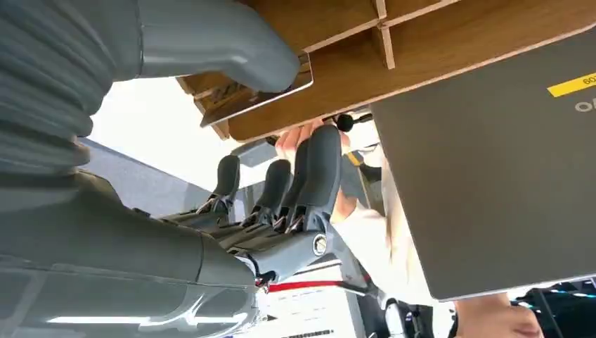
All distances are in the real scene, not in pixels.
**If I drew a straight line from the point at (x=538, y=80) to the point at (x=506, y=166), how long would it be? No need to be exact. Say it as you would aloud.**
four inches

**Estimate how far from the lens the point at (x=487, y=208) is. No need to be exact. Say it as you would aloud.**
nine inches

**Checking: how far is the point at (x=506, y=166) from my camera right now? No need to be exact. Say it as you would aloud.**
nine inches

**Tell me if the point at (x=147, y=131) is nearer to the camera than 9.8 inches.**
no

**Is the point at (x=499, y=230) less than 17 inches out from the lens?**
yes

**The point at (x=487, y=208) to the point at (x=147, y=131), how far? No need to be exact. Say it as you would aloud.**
fifteen inches

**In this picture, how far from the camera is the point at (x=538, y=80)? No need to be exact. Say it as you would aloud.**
ten inches

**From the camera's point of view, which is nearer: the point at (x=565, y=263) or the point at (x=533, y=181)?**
the point at (x=565, y=263)

